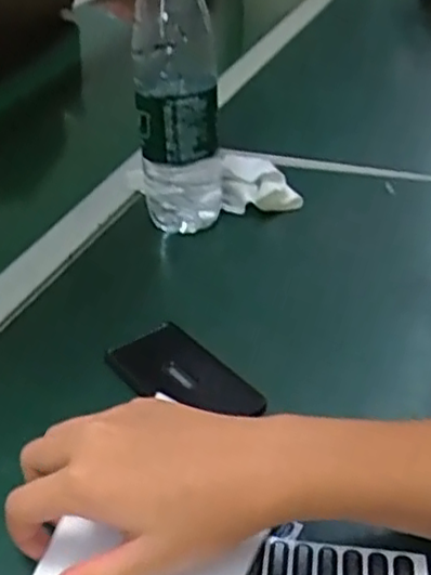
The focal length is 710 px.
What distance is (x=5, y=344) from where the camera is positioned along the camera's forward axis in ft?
1.650

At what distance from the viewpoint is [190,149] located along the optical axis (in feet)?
1.869

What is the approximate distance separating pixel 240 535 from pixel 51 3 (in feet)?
3.871

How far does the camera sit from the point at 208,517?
0.297 metres

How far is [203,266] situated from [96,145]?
2.799 ft

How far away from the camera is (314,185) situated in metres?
0.673

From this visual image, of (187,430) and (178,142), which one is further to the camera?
(178,142)

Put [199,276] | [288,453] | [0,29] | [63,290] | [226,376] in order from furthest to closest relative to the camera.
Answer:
[0,29] → [199,276] → [63,290] → [226,376] → [288,453]

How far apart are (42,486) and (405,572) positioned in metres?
0.172

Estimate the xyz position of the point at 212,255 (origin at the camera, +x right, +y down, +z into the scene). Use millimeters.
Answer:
(-3, -28, 624)

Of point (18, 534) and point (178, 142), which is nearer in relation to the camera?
point (18, 534)

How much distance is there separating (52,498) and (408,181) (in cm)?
47.9

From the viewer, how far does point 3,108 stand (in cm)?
124.9

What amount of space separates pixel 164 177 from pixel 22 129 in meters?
0.780

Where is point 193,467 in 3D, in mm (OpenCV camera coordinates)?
(-9, 76, 299)

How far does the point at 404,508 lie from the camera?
11.99 inches

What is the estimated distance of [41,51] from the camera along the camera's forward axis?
1278mm

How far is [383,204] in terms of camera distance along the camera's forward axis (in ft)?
2.153

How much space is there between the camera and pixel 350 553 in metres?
0.339

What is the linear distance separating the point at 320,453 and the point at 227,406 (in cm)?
12.8

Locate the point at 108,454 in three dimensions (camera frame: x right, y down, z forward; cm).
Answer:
(-4.6, 7.3, 30.4)

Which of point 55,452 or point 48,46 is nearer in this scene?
point 55,452

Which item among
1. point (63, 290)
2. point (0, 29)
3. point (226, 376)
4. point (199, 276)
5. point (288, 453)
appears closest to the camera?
point (288, 453)
